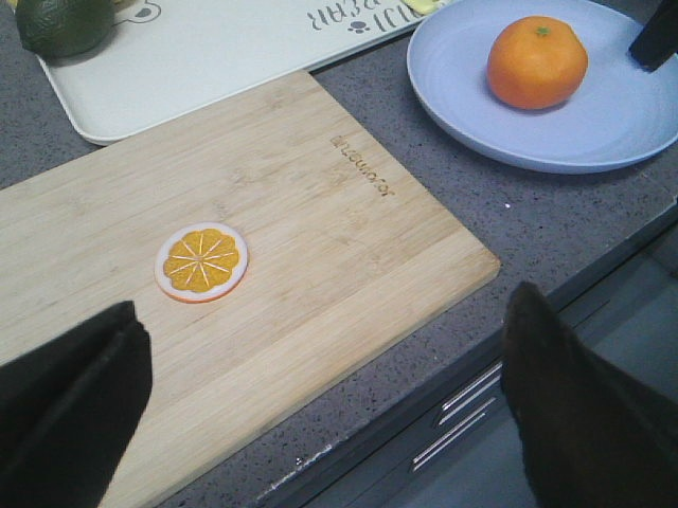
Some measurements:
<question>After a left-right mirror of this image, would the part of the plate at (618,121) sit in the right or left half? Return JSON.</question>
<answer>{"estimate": "left"}</answer>
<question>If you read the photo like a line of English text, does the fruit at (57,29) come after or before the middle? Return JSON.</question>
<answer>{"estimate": "before"}</answer>
